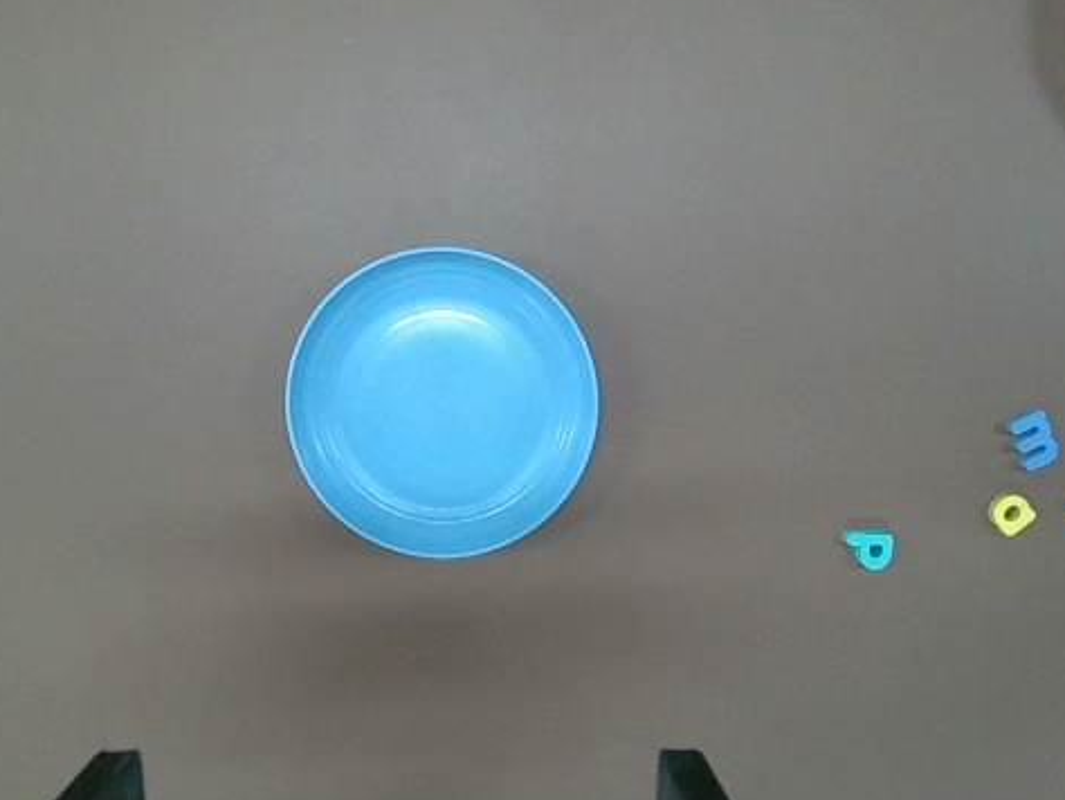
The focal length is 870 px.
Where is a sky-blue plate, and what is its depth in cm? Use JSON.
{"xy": [445, 401], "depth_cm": 56.6}
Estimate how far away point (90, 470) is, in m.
0.581
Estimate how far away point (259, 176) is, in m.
0.553
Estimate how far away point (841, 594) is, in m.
0.592
